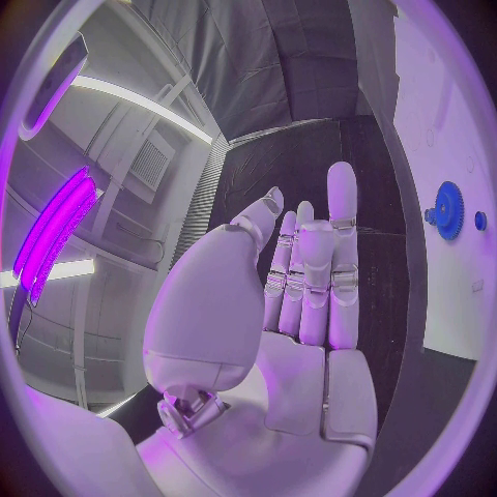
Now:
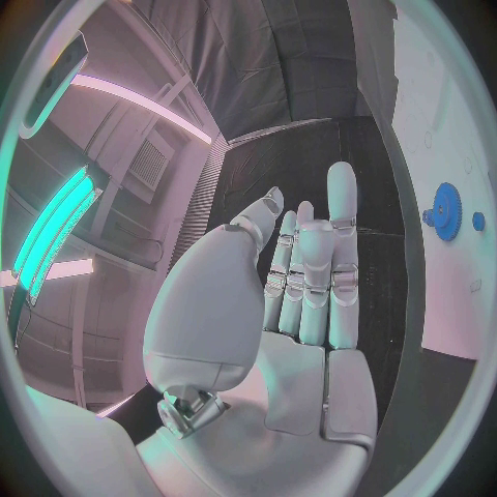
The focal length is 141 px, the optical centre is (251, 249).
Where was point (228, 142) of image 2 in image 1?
[229, 142]
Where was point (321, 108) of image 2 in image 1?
[322, 107]
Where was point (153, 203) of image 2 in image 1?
[154, 203]
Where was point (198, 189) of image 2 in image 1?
[199, 190]
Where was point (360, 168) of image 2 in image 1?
[361, 167]
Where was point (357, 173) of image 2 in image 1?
[358, 172]
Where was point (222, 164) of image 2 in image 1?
[223, 164]
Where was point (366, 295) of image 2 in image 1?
[366, 295]
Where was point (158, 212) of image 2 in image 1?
[159, 213]
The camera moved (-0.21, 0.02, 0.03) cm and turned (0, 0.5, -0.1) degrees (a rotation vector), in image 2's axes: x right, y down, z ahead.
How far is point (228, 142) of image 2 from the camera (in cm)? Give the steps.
Match in image 1: (229, 142)
Lens distortion: too large to triangulate
Estimated depth ≈ 135.4 cm
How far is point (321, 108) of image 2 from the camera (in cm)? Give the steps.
Match in image 1: (322, 107)
Lens distortion: too large to triangulate
Estimated depth ≈ 83.1 cm
